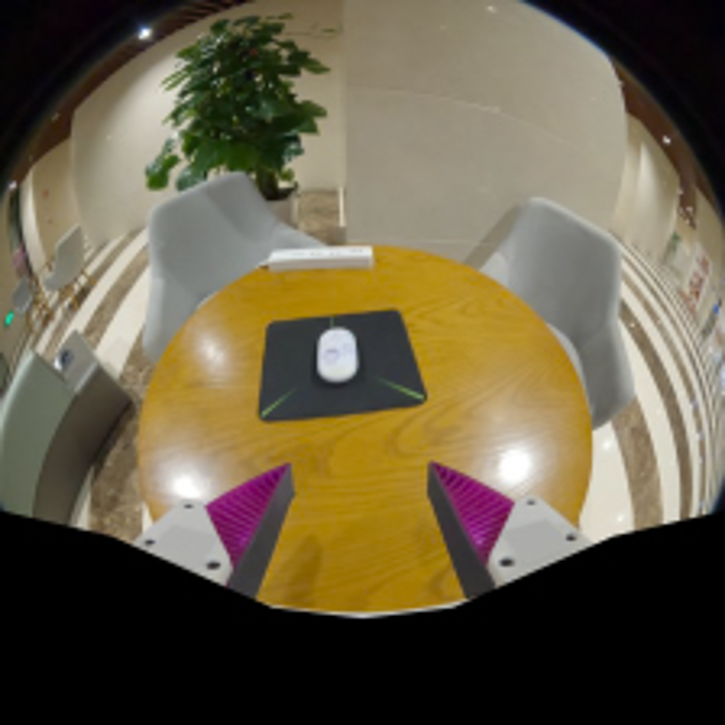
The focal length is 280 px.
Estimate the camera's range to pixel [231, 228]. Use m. That's 0.994m.
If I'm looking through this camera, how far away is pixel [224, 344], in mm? It's 471mm away.
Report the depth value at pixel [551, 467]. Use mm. I'd say 334mm.
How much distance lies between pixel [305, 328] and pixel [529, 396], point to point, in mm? Close to 404mm.
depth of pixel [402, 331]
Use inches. Somewhere near 19.3in.
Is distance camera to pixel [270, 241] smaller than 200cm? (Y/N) Y
